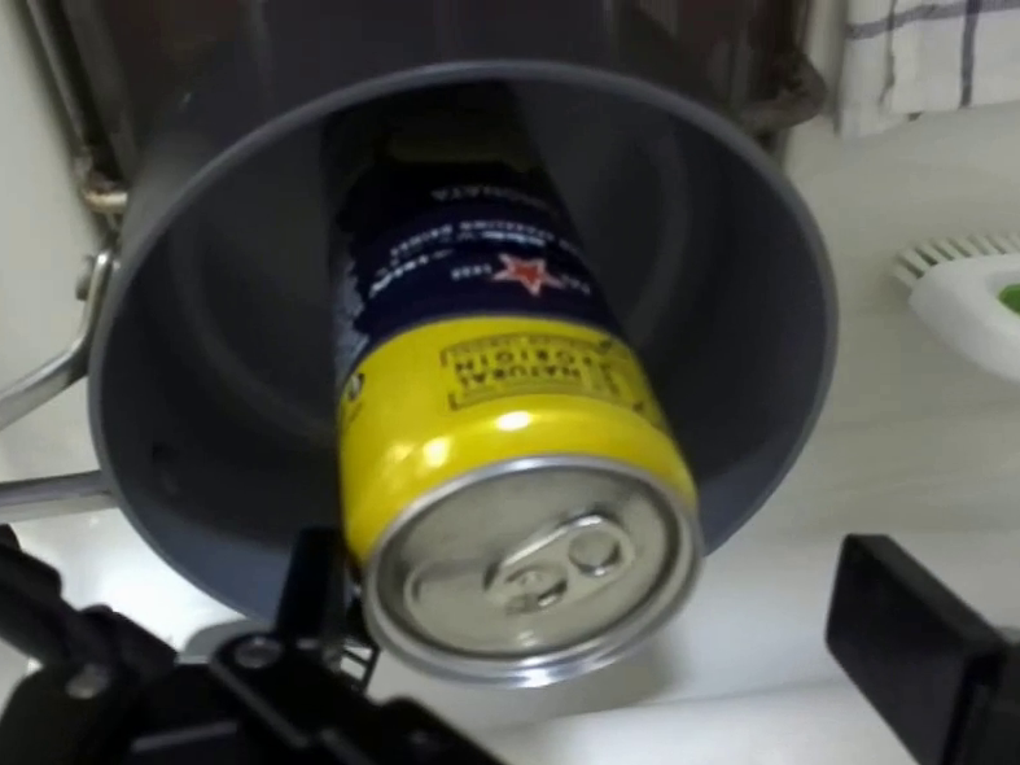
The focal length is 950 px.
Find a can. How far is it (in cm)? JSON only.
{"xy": [515, 475], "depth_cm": 13.3}
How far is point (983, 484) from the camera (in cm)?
39.0
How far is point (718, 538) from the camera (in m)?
0.247
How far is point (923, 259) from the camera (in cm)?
33.3
